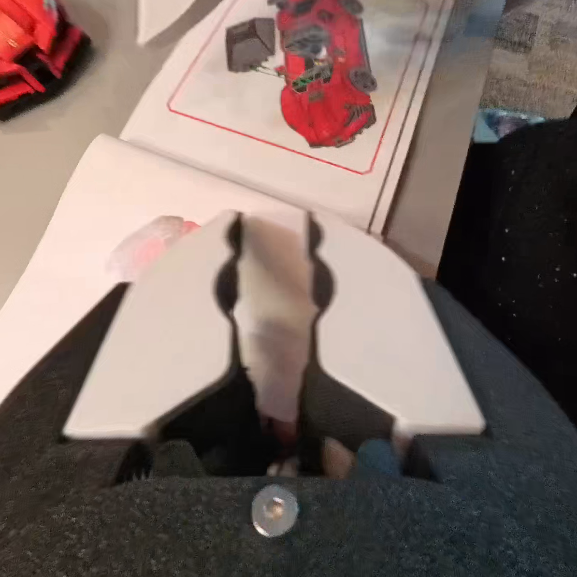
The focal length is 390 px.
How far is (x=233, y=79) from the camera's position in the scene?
0.587ft

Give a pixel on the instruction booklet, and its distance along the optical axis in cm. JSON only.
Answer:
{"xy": [289, 77], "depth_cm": 18.1}

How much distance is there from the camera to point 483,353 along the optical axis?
0.079 m

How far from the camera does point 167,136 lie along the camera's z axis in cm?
17.0

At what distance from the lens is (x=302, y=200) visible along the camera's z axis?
6.46 inches

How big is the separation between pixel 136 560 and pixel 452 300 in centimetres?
7.4

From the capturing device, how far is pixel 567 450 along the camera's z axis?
0.212 ft

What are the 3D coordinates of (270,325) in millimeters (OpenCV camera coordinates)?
(-7, 12, 150)

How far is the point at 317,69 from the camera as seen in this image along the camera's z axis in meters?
0.183

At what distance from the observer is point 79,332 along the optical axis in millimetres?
82

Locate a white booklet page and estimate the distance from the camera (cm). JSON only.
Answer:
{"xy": [113, 228], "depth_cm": 15.8}

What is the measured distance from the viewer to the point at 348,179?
16.8 centimetres

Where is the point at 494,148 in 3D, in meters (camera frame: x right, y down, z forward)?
(0.108, -0.076, 0.200)
